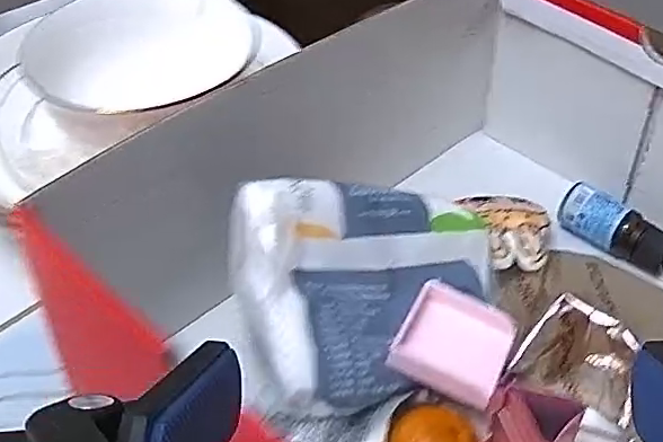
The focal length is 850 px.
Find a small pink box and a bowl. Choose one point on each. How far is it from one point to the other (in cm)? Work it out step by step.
Small pink box: pixel (456, 342), depth ≈ 32.6 cm
Bowl: pixel (136, 47), depth ≈ 40.7 cm
Offset in the image plane ≈ 20.4 cm
Depth offset = 40.7 − 32.6 = 8.1 cm
Total distance = √(offset in the image plane² + depth offset²) = √(20.4² + 8.1²) = 21.9 cm
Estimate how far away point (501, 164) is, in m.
0.473
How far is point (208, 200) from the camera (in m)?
0.334
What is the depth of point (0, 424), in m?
0.305
